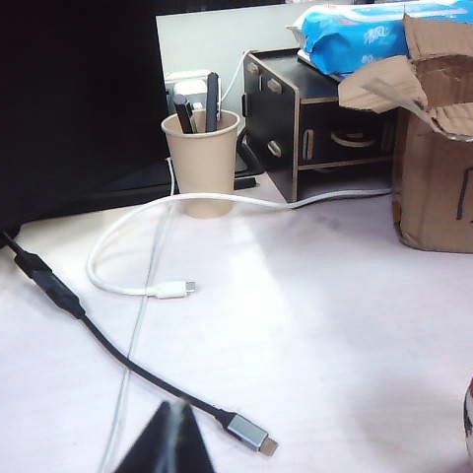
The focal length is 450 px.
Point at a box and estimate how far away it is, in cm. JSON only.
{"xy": [461, 150], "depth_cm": 33.8}
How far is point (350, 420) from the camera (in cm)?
25.4
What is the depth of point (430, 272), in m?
0.36
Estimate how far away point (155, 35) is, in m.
0.42
